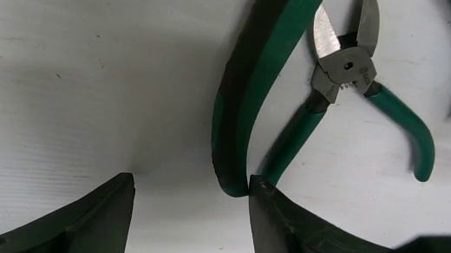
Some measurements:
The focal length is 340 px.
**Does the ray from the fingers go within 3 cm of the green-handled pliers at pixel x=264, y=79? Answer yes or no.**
No

